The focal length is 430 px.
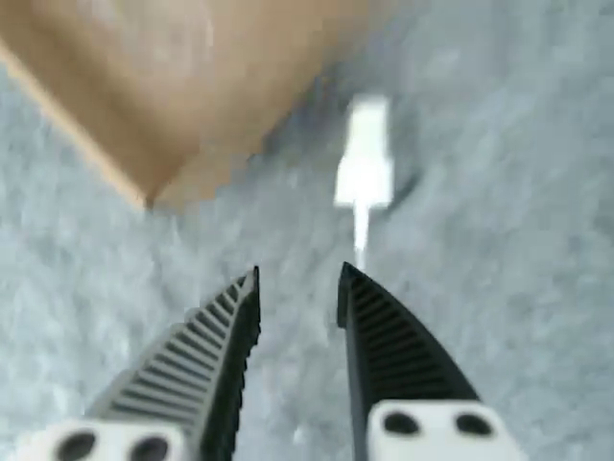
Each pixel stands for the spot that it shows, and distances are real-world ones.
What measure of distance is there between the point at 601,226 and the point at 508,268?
0.04 m

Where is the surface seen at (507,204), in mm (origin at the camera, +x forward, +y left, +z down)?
(171, -79, -12)

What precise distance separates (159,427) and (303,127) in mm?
130

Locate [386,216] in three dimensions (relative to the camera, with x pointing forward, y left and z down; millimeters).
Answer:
(177, -33, -7)

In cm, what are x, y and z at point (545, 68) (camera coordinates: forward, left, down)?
(16.4, -9.0, -6.3)

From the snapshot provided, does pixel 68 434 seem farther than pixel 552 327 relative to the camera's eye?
No

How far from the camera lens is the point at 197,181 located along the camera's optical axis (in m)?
0.19

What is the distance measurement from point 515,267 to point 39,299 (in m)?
0.21

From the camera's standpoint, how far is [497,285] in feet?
0.57

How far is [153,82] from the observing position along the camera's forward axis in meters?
0.18

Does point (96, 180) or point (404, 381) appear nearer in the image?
point (404, 381)

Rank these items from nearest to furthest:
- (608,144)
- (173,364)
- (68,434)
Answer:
(68,434), (173,364), (608,144)

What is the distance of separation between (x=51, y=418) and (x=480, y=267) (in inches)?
8.28

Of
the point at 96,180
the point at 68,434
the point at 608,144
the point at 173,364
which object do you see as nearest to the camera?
the point at 68,434

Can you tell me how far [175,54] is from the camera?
7.13 inches

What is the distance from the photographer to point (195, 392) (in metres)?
0.09

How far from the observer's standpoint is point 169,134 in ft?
0.61

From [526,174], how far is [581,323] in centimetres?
6.3

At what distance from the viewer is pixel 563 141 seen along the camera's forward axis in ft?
0.55

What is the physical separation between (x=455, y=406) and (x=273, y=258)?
11.6 cm

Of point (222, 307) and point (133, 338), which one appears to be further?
point (133, 338)

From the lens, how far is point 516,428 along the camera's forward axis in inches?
7.06

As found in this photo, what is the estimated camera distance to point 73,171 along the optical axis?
0.19m
